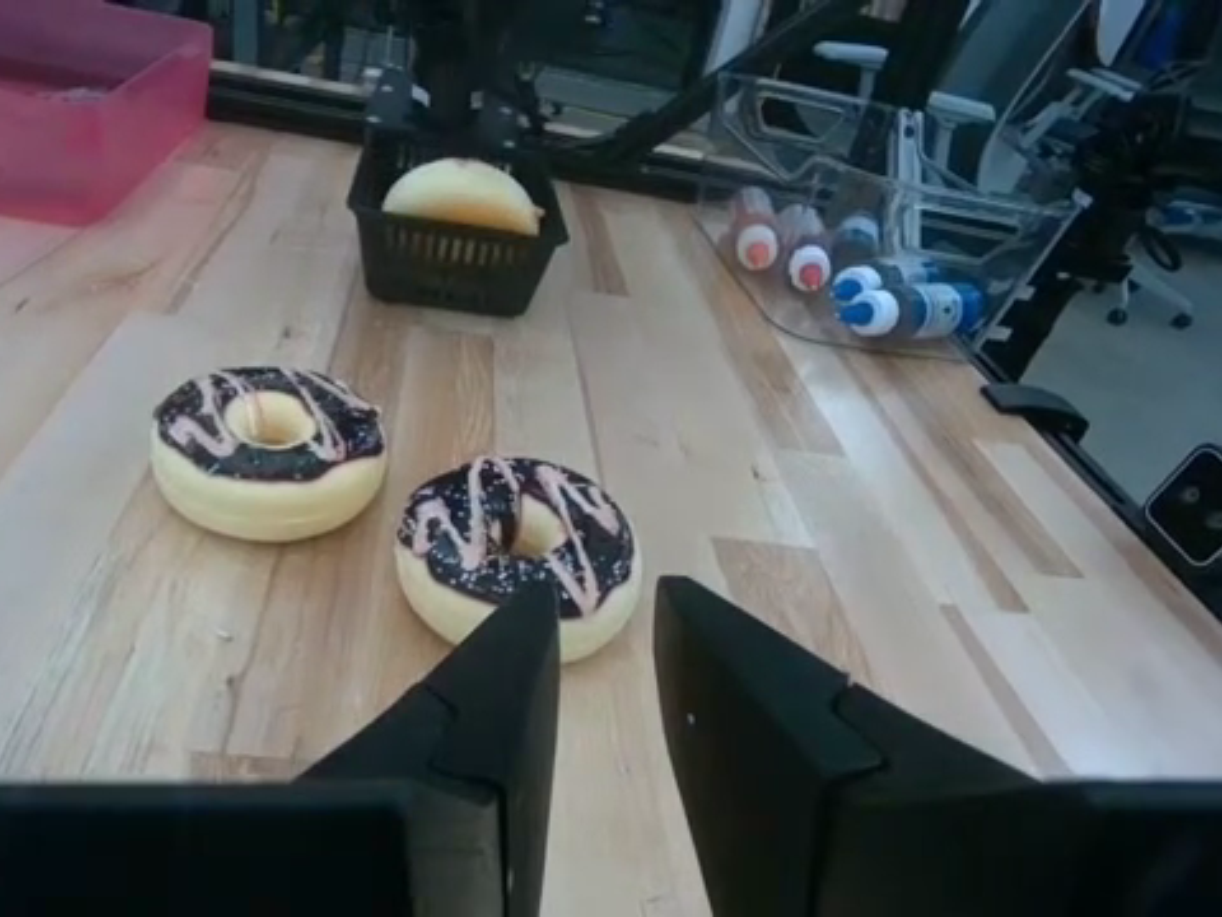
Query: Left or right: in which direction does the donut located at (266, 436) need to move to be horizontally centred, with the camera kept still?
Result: right
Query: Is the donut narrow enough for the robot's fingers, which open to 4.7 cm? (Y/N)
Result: N
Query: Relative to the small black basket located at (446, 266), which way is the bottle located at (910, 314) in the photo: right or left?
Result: right
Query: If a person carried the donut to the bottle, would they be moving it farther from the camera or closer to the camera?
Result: farther
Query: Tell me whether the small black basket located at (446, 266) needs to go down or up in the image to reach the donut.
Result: down
